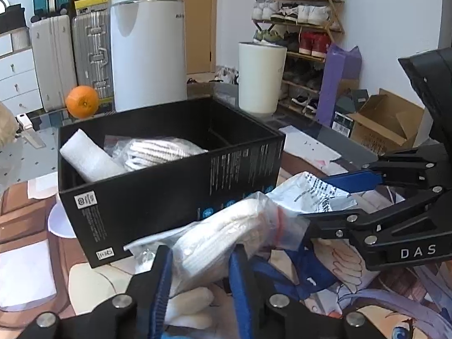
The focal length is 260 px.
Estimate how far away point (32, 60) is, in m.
1.333
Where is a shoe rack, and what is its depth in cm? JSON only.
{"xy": [299, 30], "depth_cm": 142.0}
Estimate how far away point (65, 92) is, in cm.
158.7
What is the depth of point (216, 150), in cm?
17.4
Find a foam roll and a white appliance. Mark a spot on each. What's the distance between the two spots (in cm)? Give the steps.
Foam roll: at (89, 157), depth ≈ 16.6 cm
White appliance: at (149, 50), depth ≈ 37.1 cm
Difference in the image plane ≈ 20.2 cm
Depth difference = 37.1 - 16.6 = 20.5 cm
Total distance = sqrt(difference in the image plane^2 + depth difference^2) = sqrt(20.2^2 + 20.5^2) = 28.8 cm
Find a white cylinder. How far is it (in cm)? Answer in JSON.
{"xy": [262, 75], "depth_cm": 38.0}
